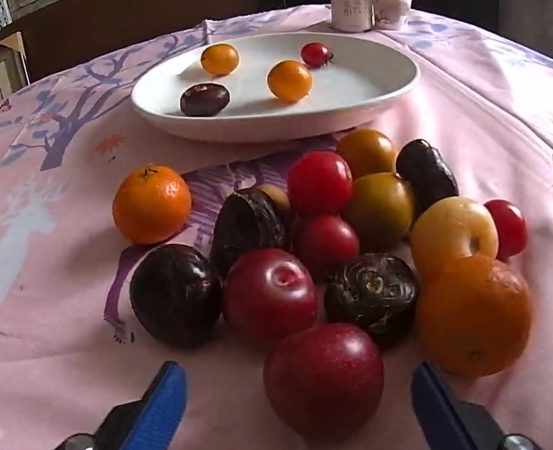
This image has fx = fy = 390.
Comparing the red plum seen at (324, 391) with the paper cup seen at (392, 2), the nearer to the camera is the red plum.
Along the camera's viewing axis, the drink can seen at (353, 4) is 51.8cm out.
From the lens, pixel (175, 265) is about 15.6cm away.
For pixel (552, 28) versus the dark passion fruit seen at (205, 99), closer to the camera is the dark passion fruit seen at (205, 99).
Along the camera's viewing axis, pixel (284, 223) is 17.5cm out.
Pixel (174, 280) sits 15.3cm from the camera.
Of pixel (377, 145) and pixel (79, 16), the shallower in depth is pixel (377, 145).
Pixel (552, 28) and the dark passion fruit seen at (205, 99) sit about 159.7cm from each other.
